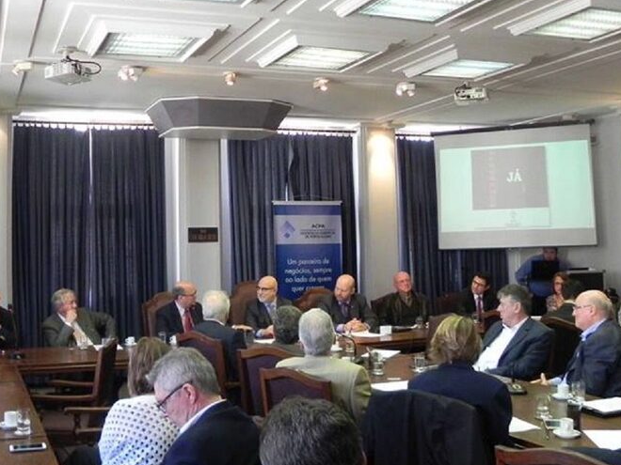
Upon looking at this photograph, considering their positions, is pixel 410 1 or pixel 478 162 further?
pixel 478 162

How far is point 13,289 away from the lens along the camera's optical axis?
7.66 metres

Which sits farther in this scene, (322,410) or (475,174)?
(475,174)

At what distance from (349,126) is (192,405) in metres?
6.97

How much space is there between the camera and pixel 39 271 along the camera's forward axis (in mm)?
7791

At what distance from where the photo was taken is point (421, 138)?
9.93 metres

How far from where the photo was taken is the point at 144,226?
8.25m

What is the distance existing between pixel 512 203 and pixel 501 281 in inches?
69.3

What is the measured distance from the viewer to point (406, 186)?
9755 mm

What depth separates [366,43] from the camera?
554cm

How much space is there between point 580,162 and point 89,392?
6.02 meters

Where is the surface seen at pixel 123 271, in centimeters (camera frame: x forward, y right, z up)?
(815, -208, -44)

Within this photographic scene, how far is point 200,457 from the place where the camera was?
7.22 feet

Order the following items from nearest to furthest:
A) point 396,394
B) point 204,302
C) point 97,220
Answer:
point 396,394, point 204,302, point 97,220

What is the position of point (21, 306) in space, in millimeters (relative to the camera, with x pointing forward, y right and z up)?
(7675, -3063, -786)

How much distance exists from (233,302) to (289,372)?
458cm

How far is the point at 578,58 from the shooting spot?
639 centimetres

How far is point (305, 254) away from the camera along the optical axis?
29.1 ft

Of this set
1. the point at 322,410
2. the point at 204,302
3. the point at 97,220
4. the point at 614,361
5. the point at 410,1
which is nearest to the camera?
the point at 322,410

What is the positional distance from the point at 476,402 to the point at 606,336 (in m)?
1.43

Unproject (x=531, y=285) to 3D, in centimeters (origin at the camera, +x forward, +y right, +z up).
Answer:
(912, 263, -63)

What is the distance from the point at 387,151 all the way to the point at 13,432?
6.68 m

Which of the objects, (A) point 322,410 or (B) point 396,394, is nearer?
(A) point 322,410
